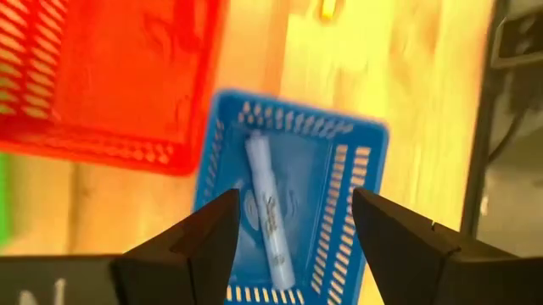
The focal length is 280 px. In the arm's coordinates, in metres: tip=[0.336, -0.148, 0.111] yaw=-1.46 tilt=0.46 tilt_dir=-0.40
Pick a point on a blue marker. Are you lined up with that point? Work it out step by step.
Blue marker: at (267, 210)
Going straight down, the gripper lands at: (256, 186)
Gap right in the image ~ 0.008 m
Gap up in the image ~ -0.018 m
Image right, in the arm's axes = (cos(yaw), sin(yaw)) = (cos(-1.46), sin(-1.46)) = (0.111, -0.994)
Image up, in the arm's axes = (-sin(yaw), cos(yaw)) = (0.994, 0.111)
Move = gap right * image right + gap up * image up = 0.008 * (0.111, -0.994) + (-0.018) * (0.994, 0.111) = (-0.017, -0.010) m
New position = tip + move = (0.336, -0.148) + (-0.017, -0.010) = (0.319, -0.158) m
Length of the move = sqrt((-0.017)**2 + (-0.010)**2) = 0.01972 m
Lined up (within 0.02 m)? 0.01972 < 0.02, so yes
